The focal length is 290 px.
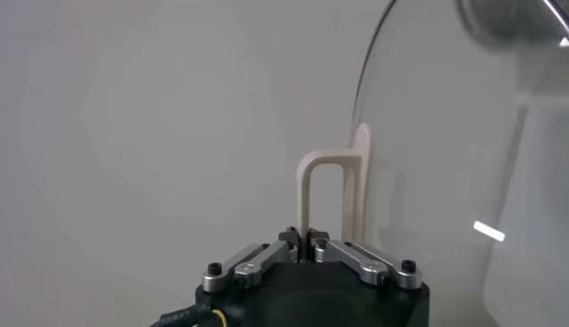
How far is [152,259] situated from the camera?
24.36 inches

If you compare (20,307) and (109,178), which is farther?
(20,307)

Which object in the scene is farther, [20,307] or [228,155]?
[20,307]

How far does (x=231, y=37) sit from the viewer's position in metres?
0.50

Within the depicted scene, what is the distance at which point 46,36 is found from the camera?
0.54 m

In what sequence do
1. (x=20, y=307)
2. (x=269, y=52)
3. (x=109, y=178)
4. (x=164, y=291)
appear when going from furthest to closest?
(x=20, y=307) → (x=164, y=291) → (x=109, y=178) → (x=269, y=52)

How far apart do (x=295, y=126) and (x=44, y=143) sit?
0.52 metres

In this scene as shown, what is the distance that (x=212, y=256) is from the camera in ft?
1.98

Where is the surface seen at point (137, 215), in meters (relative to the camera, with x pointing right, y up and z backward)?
(-0.302, -0.096, -0.598)

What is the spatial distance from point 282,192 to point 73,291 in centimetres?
54.6

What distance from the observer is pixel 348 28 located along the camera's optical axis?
18.66 inches

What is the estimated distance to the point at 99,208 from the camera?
0.60 metres

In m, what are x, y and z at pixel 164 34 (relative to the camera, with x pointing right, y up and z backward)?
(-0.212, 0.236, -0.513)

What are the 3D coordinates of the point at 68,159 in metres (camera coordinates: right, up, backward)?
(-0.441, 0.018, -0.594)

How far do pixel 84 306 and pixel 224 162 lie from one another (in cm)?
49.5

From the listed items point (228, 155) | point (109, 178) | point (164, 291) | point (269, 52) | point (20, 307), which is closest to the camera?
point (269, 52)

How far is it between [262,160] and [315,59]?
19.8 cm

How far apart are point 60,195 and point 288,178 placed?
0.49 m

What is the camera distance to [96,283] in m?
0.65

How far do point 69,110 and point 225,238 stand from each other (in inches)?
15.45

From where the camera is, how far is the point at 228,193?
562mm

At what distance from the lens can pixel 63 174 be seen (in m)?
0.60

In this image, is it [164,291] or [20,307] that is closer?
[164,291]
